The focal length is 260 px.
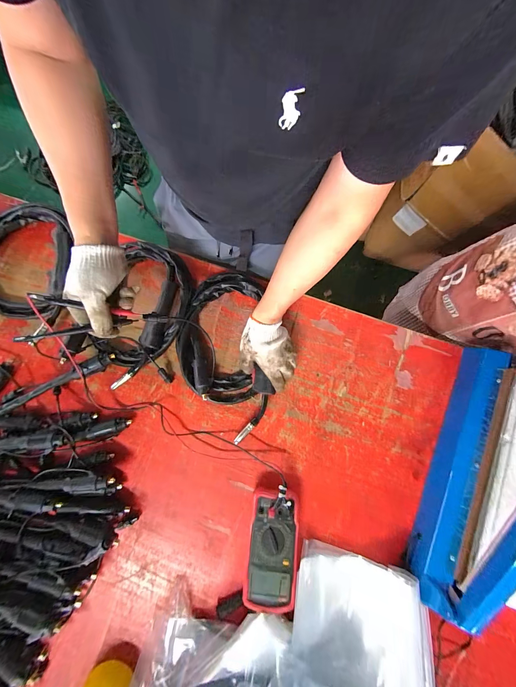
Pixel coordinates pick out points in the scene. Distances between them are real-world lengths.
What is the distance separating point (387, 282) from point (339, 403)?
1.087m

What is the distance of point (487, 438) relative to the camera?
0.493 meters

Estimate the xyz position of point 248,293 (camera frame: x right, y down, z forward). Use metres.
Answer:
(-0.021, -0.116, 0.606)

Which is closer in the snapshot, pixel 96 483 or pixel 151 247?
pixel 96 483

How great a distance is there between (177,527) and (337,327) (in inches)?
21.98

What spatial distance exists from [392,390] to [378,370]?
5.5 centimetres

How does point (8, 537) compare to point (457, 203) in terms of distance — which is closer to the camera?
point (8, 537)

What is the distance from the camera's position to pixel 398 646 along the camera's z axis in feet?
1.514

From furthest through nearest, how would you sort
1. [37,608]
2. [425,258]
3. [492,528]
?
[425,258], [492,528], [37,608]

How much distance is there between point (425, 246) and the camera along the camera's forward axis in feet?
3.530

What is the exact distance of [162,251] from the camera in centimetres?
59.4

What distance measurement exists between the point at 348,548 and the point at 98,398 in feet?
2.026

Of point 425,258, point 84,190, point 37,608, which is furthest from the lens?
point 425,258

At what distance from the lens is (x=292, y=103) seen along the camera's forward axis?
0.202 metres

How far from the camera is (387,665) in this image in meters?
0.457

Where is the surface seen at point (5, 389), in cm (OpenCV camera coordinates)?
(-55.4, 10.1, 56.8)

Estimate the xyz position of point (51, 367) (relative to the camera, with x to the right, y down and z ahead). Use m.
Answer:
(-0.472, 0.055, 0.591)

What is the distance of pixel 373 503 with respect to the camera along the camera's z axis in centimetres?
55.1

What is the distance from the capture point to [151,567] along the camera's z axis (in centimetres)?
52.6

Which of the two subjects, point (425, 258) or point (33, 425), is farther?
point (425, 258)

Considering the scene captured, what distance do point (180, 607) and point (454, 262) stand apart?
937 millimetres

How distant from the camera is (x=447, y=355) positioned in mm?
610

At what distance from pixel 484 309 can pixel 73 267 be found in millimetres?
750
